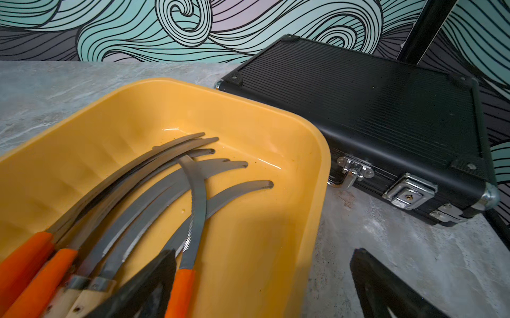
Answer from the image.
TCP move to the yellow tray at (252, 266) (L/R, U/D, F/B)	Left 0.7 centimetres, down 6.5 centimetres and forward 3.9 centimetres
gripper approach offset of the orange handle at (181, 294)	1.8 centimetres
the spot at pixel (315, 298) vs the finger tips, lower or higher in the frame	Lower
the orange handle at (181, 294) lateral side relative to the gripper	Left
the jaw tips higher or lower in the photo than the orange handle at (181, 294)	Higher
